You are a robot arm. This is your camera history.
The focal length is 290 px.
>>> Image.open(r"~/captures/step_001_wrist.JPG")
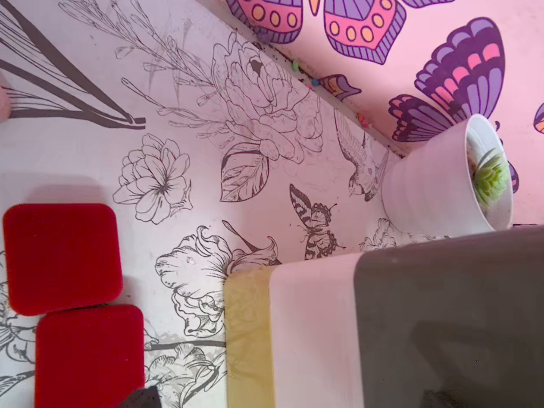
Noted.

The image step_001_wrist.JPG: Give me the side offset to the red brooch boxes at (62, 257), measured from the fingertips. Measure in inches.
5.2 inches to the left
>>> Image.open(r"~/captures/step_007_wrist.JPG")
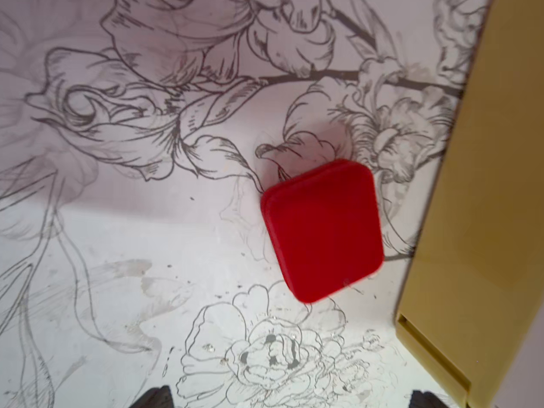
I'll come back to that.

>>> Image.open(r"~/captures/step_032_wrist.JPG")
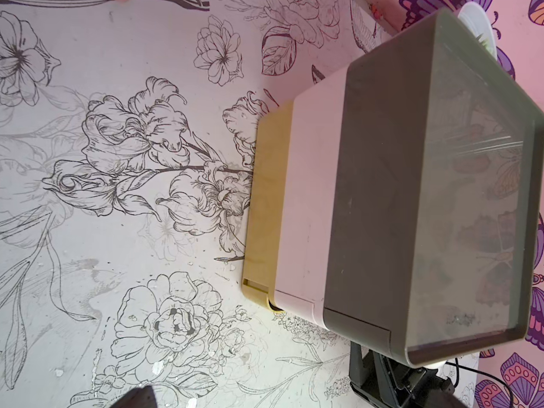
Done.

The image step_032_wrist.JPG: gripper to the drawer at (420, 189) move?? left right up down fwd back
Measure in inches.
2.9 inches to the right, 1.5 inches up, 4.0 inches forward
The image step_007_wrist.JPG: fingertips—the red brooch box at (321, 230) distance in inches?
~2.8 inches
